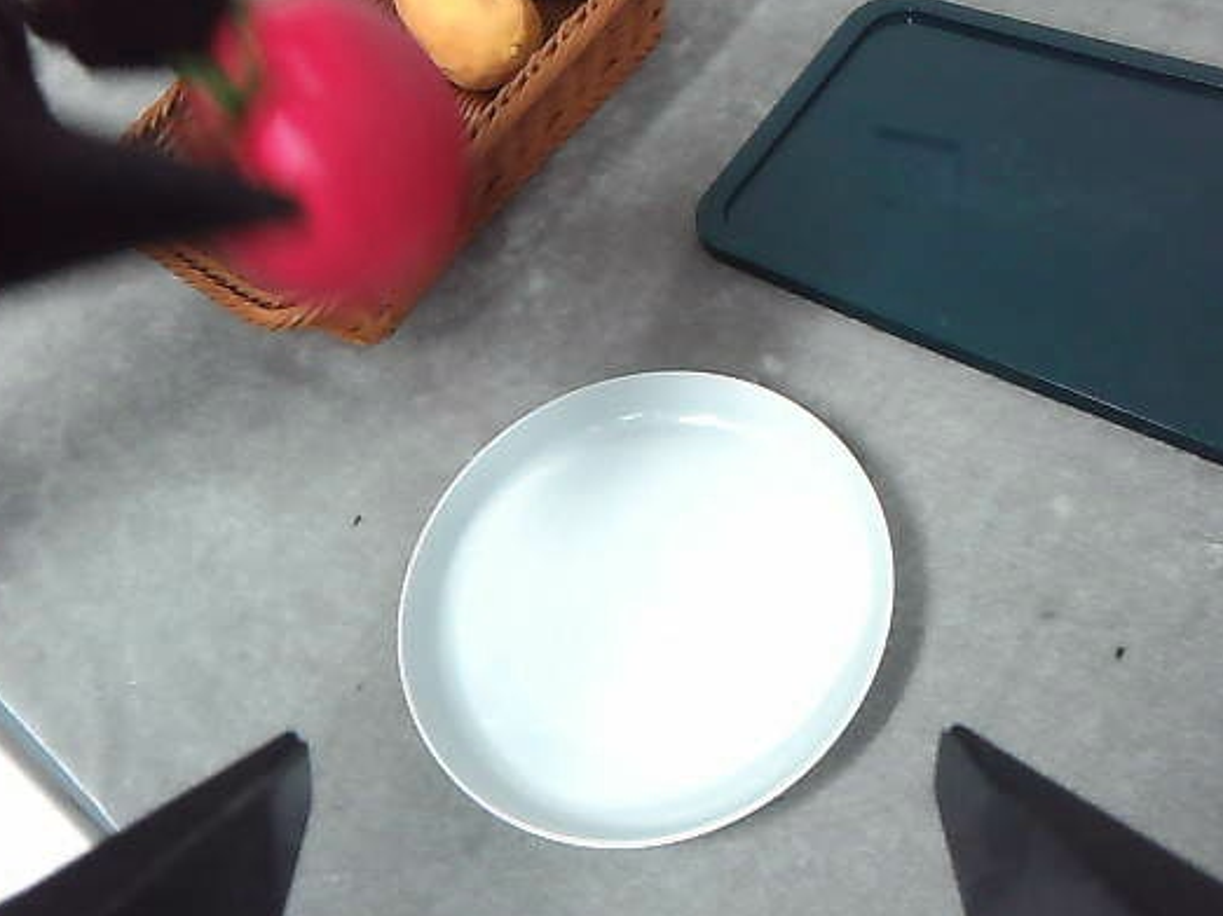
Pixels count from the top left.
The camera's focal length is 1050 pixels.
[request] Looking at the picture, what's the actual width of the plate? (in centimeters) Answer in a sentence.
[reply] To fit around the plate, the fingers should spread 18.5 centimetres.
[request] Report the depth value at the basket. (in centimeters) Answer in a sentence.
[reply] The camera's distance to the basket comes out to 46.6 centimetres.
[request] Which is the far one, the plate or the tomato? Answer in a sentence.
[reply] Between the plate and the tomato, the more distant from the lens is the plate.
